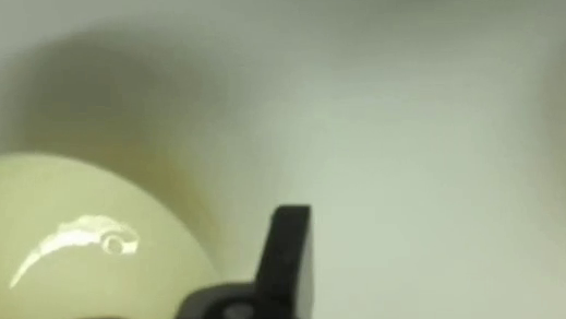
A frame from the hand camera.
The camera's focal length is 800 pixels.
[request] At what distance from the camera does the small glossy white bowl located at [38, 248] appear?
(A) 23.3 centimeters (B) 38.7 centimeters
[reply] (A)
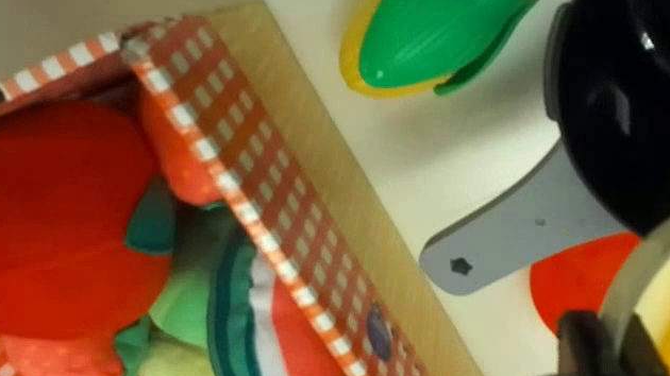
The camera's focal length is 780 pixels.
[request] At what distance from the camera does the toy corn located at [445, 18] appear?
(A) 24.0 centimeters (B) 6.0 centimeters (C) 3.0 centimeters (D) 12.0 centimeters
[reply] (A)
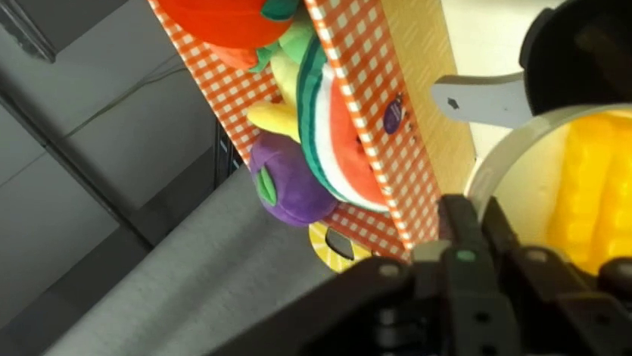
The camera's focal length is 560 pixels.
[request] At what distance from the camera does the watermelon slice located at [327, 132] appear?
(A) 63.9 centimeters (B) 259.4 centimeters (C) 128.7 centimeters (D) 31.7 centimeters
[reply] (D)
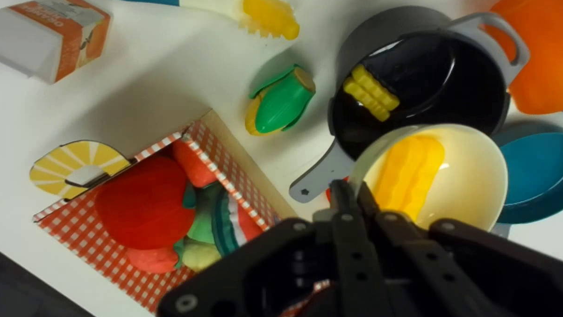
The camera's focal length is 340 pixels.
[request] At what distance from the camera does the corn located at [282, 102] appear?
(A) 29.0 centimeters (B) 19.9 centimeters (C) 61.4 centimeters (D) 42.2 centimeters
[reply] (A)
